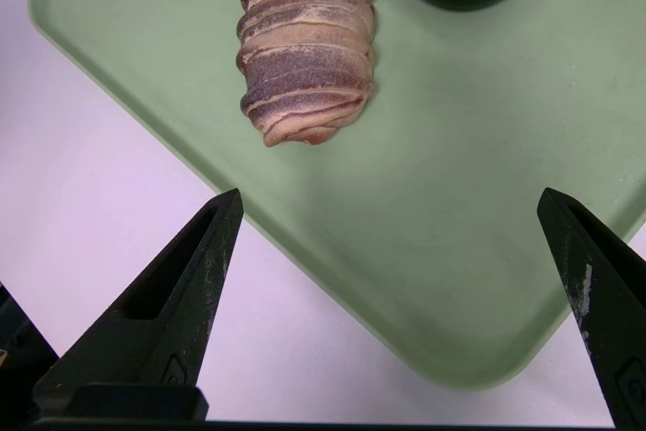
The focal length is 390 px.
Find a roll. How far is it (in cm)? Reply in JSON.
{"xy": [307, 66], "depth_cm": 17.3}
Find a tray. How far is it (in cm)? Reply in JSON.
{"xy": [478, 179], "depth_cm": 18.9}
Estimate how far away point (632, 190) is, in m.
0.17
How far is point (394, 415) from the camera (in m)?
0.18
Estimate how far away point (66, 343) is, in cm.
23.4
